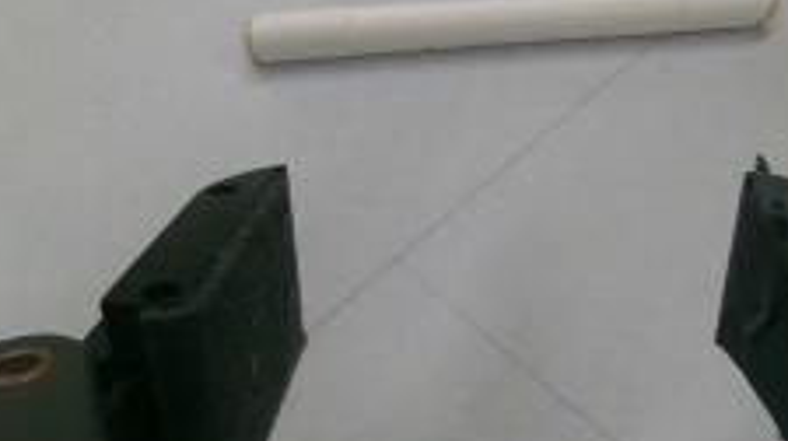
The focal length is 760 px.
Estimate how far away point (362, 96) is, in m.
0.20
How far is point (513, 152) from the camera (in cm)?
19.1
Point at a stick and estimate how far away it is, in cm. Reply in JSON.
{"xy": [513, 22], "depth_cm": 20.3}
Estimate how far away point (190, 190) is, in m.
0.18
